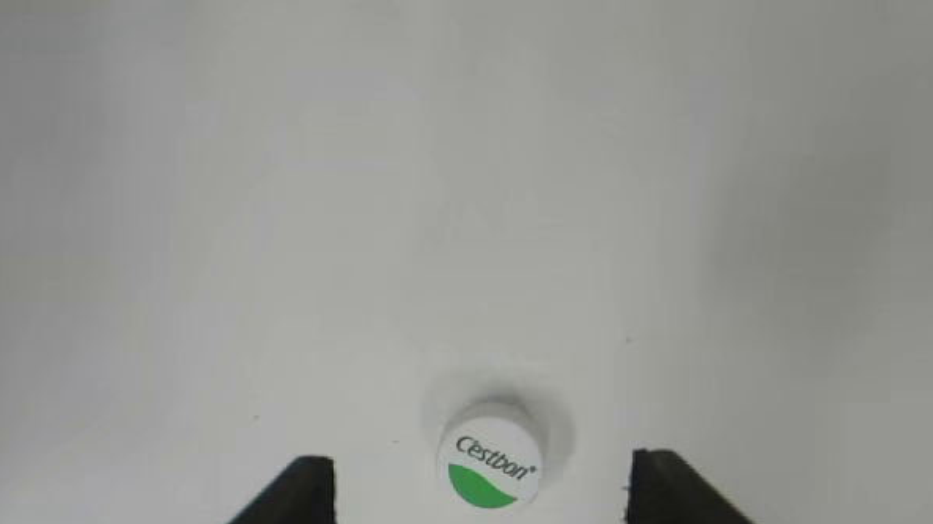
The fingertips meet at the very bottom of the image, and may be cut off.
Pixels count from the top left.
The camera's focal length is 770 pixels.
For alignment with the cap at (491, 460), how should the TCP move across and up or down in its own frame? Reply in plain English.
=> In the end effector's frame, pointing the fingers straight at the cap at (491, 460) calls for a shift of 0.3cm right and 2.2cm down.
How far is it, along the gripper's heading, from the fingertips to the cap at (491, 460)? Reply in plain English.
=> Along where the gripper points, the separation between its tips and the cap at (491, 460) is 4.9cm.
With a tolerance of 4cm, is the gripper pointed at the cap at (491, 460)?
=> yes
